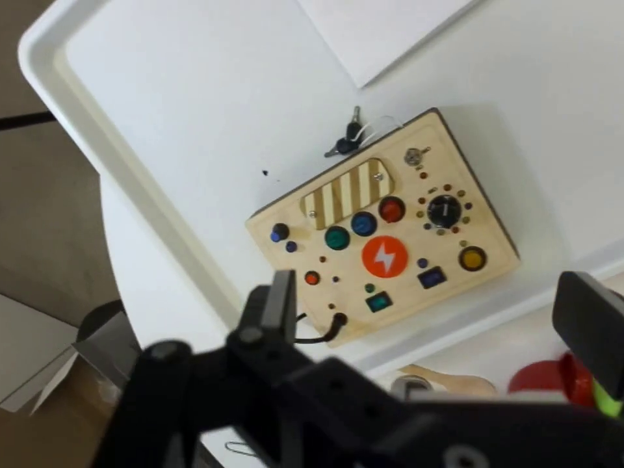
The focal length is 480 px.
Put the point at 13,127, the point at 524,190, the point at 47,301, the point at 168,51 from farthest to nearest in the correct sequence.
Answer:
the point at 47,301 → the point at 13,127 → the point at 168,51 → the point at 524,190

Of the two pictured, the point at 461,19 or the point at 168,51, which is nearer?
the point at 461,19

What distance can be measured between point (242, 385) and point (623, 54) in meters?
0.38

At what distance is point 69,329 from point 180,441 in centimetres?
168.6

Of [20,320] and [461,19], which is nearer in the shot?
[461,19]

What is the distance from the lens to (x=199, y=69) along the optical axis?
16.96 inches

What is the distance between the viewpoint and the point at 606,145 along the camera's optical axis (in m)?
0.37

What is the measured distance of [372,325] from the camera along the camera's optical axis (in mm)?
443

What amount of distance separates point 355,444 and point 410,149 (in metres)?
0.32

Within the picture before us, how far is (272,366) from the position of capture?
4.15 inches

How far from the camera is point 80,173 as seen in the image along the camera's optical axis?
4.506ft

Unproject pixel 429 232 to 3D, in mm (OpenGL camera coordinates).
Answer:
(99, 1, -396)

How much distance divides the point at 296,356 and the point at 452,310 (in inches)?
14.24

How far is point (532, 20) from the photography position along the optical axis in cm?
35.2

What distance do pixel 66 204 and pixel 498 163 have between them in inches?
52.89

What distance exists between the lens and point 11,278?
5.175 feet

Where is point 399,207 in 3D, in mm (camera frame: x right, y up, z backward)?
(72, 22, -391)

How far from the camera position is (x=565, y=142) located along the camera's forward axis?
376 millimetres

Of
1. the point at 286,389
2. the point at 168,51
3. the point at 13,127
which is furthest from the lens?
the point at 13,127

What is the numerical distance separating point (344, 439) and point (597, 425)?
4.9 cm

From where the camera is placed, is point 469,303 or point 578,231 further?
point 469,303

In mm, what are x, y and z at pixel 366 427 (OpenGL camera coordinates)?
(9, -33, -81)

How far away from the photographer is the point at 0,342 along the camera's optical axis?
1.45 metres
